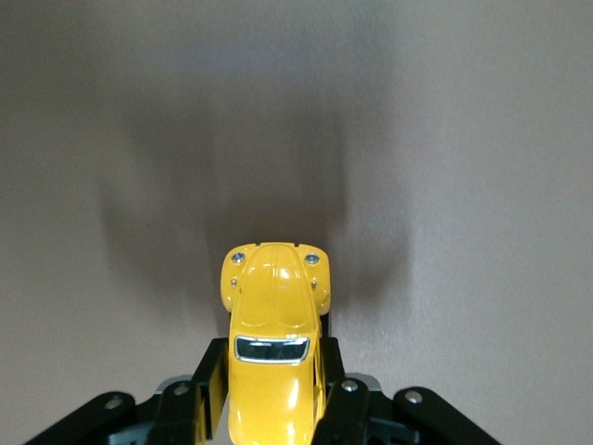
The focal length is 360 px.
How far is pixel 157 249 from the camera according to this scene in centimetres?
17.1

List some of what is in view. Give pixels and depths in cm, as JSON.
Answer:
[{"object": "yellow beetle car", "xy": [272, 297], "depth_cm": 13.6}]

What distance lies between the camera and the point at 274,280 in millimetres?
137

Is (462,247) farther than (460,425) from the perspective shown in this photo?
Yes

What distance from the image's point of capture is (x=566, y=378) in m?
0.166

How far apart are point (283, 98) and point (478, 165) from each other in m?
0.089

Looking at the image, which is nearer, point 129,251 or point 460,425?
point 460,425

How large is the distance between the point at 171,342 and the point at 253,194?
85 mm

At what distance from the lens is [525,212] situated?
6.14 inches

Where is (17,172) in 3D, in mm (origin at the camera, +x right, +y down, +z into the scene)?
(-134, -24, 169)

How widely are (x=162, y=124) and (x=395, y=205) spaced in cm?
11.0

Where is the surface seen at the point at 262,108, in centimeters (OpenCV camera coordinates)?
(-1.6, -5.0, 15.7)

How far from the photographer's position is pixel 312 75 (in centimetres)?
15.3

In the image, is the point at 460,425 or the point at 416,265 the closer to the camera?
the point at 460,425

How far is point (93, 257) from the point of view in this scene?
0.173 metres

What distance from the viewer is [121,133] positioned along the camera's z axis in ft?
0.534

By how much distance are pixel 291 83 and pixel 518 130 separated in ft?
0.323

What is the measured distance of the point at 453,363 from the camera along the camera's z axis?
6.67 inches
